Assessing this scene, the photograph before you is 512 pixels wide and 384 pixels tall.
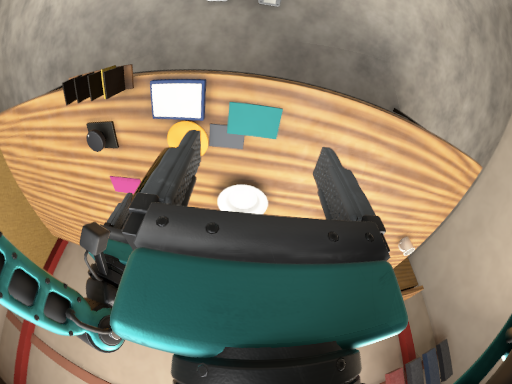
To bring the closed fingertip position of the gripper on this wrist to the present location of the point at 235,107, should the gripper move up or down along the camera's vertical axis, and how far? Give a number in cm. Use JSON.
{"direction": "up", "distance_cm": 15.6}

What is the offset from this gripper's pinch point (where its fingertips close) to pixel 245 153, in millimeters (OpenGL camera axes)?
(-31, 67, -338)

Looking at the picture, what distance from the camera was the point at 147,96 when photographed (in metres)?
0.37

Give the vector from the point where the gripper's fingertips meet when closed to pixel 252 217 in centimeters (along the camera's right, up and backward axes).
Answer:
(-0.5, -4.0, 8.2)

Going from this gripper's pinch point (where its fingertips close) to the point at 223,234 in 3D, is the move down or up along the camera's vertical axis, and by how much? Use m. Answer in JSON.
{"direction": "down", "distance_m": 0.045}

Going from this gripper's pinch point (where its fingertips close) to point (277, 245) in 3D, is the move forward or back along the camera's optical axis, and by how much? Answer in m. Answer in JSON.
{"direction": "back", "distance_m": 0.090}

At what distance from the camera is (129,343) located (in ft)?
4.39

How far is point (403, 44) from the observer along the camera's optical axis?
0.72 metres

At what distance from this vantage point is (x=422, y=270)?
2294 mm

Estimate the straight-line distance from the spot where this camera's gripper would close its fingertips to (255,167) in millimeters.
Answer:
369

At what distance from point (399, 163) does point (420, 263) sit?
3381 millimetres

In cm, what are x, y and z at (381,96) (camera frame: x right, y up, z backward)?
(84.7, 64.4, -100.3)

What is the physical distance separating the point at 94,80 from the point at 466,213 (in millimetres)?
3733

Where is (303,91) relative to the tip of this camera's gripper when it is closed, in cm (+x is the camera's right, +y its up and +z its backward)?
(10.1, 18.9, -22.7)

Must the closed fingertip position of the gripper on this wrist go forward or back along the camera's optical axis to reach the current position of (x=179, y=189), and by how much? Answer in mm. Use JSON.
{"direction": "back", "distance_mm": 48}

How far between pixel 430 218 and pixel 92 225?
119.3 cm

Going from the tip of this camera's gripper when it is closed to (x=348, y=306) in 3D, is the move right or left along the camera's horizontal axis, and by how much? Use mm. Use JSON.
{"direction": "right", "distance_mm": 23}

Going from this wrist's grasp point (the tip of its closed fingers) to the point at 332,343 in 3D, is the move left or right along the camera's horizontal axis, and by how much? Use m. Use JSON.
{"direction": "right", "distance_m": 0.016}

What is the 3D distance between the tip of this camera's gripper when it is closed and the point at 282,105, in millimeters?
305

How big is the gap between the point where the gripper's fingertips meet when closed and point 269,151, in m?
0.34
